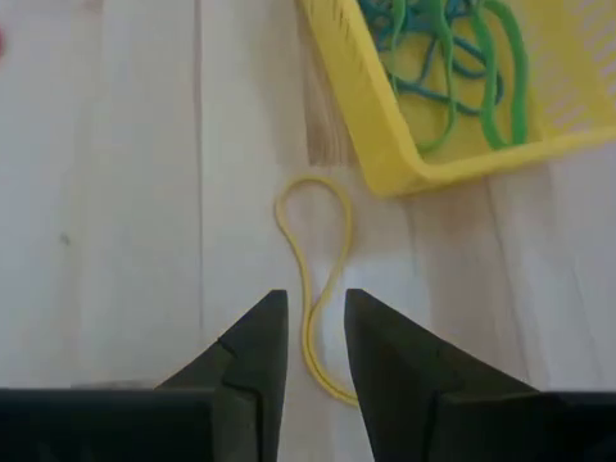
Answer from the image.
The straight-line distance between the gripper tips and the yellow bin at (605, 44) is 154 mm.
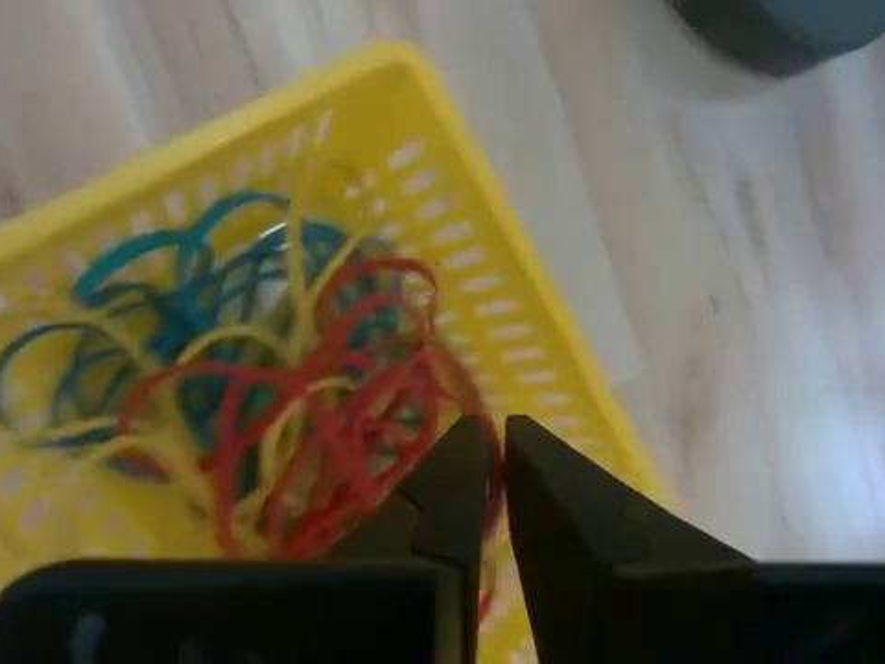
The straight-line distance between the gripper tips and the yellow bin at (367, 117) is 75 mm.
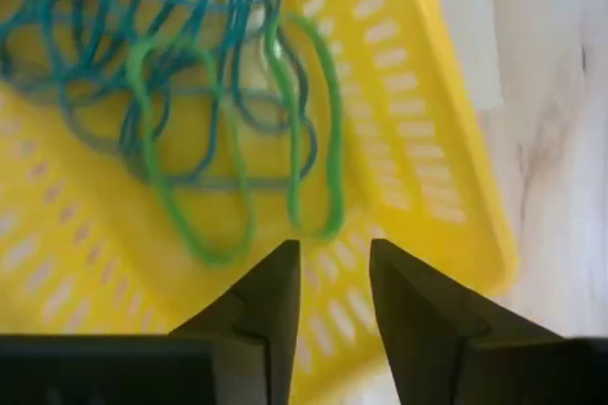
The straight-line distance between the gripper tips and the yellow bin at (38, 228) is 98 mm.
